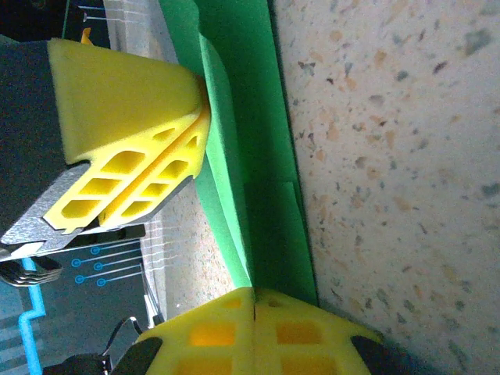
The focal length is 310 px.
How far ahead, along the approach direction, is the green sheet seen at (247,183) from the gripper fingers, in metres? approximately 0.024 meters
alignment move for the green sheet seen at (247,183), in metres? 0.003 meters to the left, 0.029 meters up
